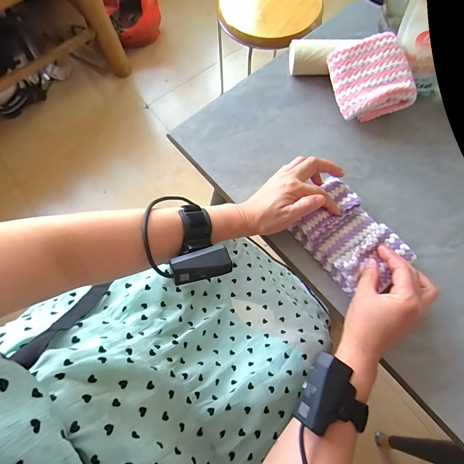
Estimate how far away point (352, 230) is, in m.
0.39
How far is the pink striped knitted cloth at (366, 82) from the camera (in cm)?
46.8
